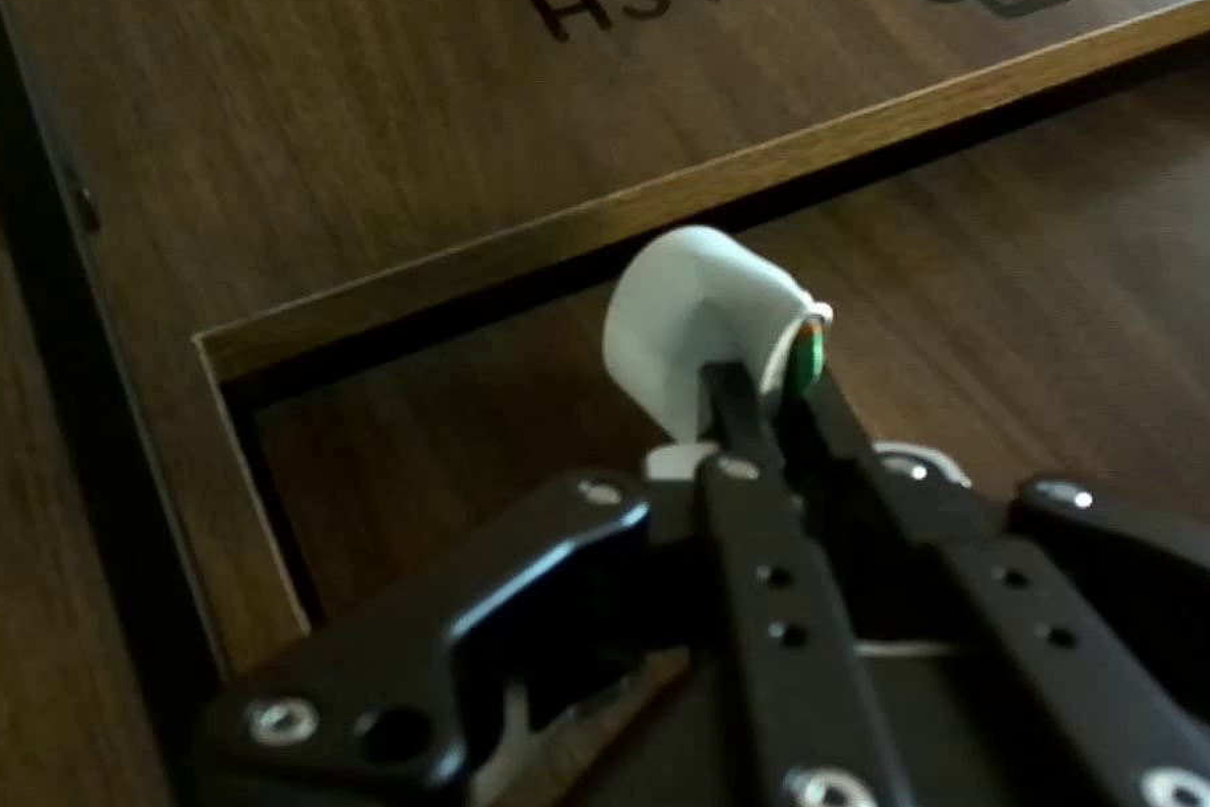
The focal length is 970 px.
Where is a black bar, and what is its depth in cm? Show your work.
Location: (137, 540)
Edge pixels: (50, 391), (122, 369)
Apparent size = √((122 − 50)² + (391 − 369)²) = 75 px
Physical size ≈ 1.0 cm
Depth = focal length × physical size ÷ apparent size = 970 × 1.0 ÷ 75 = 12.9 cm
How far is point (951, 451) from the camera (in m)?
0.197
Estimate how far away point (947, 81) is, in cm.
22.9
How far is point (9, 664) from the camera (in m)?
0.142
